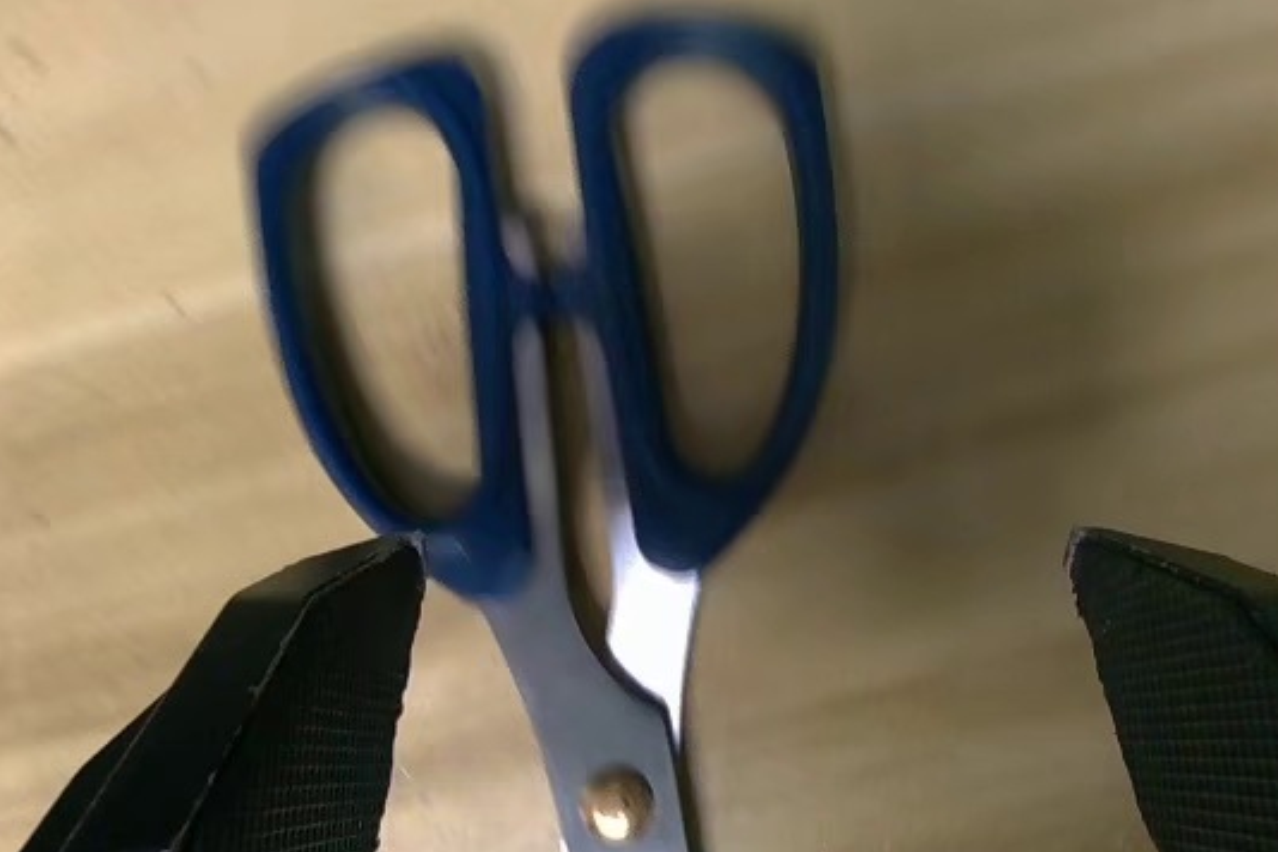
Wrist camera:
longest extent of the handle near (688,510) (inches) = 3.3
